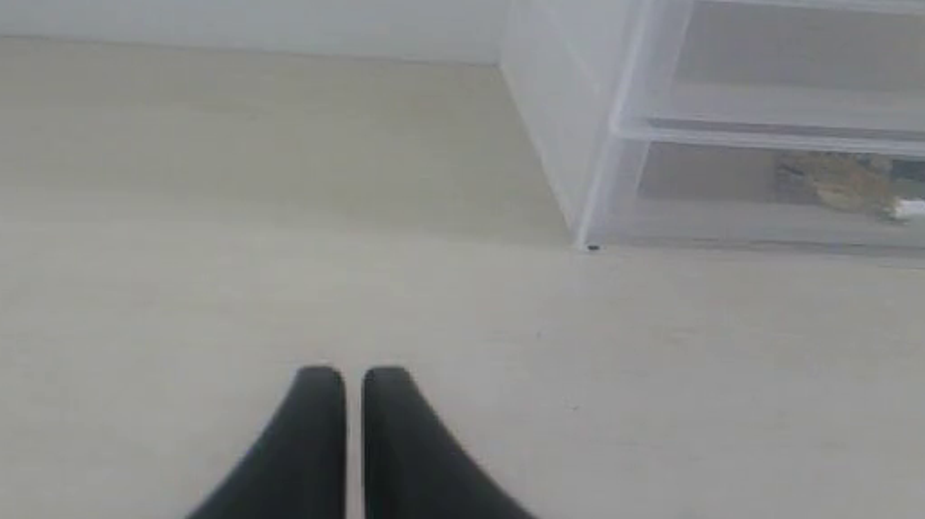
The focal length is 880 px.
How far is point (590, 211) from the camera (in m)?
0.486
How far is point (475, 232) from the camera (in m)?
0.499
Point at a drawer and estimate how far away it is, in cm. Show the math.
Location: (726, 65)
Edge pixels: (782, 129), (790, 3)
Apparent size = sqrt((790 - 782)^2 + (129 - 3)^2) = 126 px
Real size ≈ 6.7 cm
Distance from the camera = focal length * real size / apparent size = 880 * 6.7 / 126 = 46.8 cm
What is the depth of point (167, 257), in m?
0.451
